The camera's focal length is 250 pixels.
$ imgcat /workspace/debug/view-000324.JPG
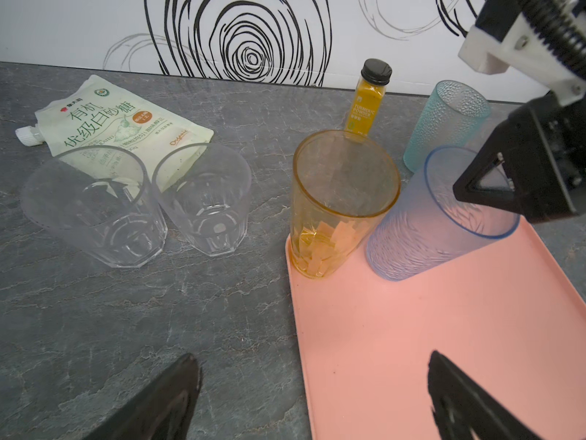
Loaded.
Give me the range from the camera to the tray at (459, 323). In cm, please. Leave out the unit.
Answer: 27.1
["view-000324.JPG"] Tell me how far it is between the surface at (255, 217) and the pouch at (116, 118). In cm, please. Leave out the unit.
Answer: 23.6
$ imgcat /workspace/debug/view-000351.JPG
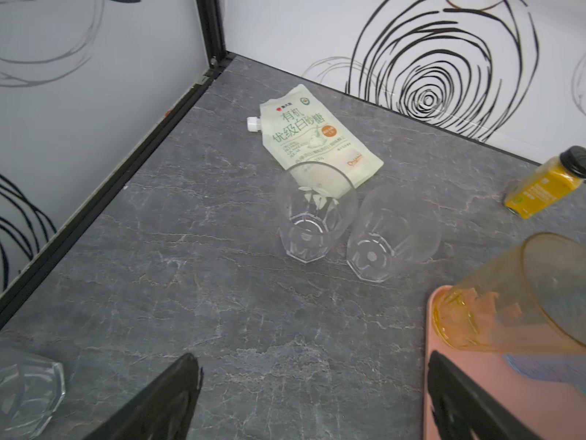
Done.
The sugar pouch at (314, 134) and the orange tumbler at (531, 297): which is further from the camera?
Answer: sugar pouch
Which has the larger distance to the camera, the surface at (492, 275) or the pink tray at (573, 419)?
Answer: pink tray at (573, 419)
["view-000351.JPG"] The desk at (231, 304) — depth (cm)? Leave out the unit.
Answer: 27.7
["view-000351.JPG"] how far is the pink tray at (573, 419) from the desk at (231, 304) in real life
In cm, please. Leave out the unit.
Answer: 39.4
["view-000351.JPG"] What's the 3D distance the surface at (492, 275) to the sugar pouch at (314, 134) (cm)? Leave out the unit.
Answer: 29.4
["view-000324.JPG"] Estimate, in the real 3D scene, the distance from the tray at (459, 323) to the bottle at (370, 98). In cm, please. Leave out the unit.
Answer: 30.8
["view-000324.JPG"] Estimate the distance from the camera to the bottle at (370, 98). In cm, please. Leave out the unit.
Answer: 36.2
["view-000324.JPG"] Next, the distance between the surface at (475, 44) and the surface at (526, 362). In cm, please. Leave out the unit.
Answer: 31.4
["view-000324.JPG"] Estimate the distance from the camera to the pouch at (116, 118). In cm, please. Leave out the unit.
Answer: 36.5
